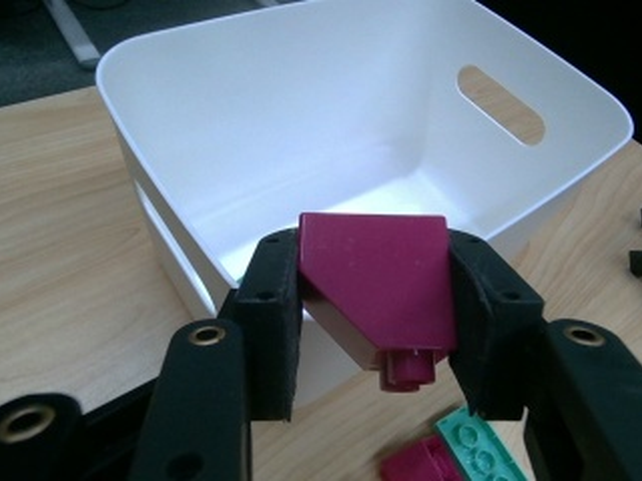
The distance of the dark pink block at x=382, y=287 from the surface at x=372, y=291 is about 2 mm.
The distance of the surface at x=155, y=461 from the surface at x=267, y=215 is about 298 mm.
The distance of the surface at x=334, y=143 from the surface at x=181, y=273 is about 199 mm.
